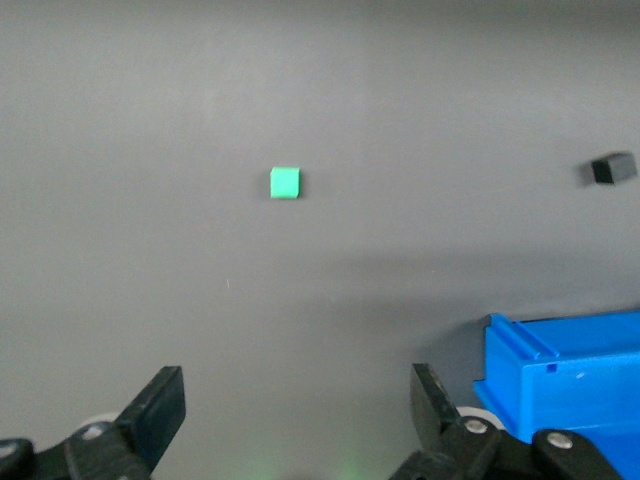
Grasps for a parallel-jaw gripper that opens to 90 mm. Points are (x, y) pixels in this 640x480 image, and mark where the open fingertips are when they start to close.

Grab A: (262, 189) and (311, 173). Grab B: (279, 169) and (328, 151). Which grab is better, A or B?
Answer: A

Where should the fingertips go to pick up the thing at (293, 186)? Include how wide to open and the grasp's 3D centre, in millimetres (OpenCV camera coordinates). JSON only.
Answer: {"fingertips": [[266, 180], [306, 181]], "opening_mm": 55, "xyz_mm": [-51, -88, 539]}

